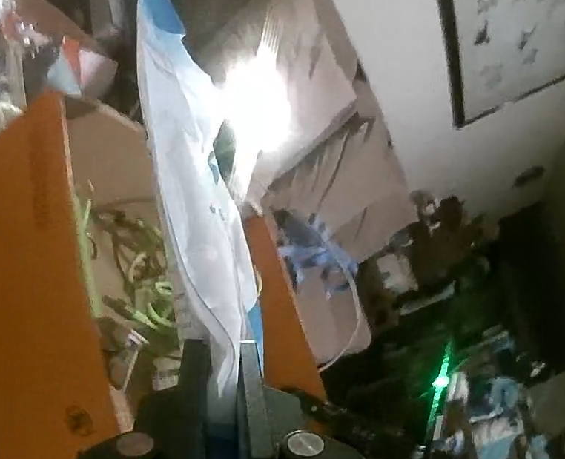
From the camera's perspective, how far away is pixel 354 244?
7.131ft

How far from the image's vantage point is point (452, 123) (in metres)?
2.308

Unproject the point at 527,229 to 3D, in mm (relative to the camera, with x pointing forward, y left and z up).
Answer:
(4335, -2599, 12)

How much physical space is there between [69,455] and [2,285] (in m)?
0.096

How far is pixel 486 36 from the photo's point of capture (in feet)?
5.549

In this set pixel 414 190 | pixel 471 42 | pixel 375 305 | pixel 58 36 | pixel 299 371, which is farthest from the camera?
pixel 414 190

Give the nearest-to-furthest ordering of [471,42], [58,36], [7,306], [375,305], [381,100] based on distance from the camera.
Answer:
[7,306] < [58,36] < [471,42] < [381,100] < [375,305]

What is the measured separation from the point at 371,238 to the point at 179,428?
87.90 inches

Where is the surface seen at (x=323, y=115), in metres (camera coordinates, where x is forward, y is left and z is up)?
(1.357, -0.129, 0.344)

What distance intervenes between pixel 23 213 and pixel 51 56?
1.822ft

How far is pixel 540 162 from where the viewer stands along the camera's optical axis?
3.312 m

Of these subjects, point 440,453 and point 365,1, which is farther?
point 365,1

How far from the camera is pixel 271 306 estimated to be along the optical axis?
463mm

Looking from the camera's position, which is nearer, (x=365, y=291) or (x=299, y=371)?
(x=299, y=371)

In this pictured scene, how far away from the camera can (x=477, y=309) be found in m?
4.337

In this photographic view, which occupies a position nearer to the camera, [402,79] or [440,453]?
[440,453]

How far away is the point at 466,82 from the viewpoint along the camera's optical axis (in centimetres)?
197.8

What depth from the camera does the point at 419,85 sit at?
1885 mm

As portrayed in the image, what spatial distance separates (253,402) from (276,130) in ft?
3.806

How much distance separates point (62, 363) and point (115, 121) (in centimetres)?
16.5

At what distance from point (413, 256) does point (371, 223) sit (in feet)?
3.970

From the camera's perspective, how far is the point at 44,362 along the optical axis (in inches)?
7.05

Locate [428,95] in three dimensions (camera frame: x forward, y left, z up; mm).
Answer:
(1983, -686, 614)
